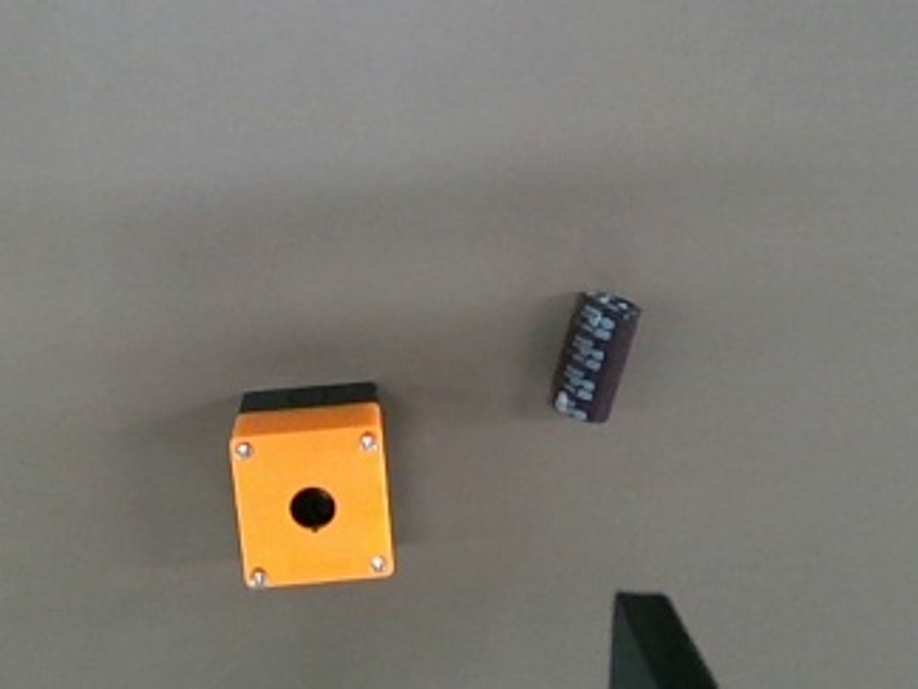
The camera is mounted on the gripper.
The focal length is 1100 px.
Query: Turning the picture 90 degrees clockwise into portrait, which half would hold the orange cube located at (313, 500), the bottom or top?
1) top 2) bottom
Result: 1
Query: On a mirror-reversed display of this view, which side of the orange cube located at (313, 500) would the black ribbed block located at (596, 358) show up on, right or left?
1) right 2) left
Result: 2
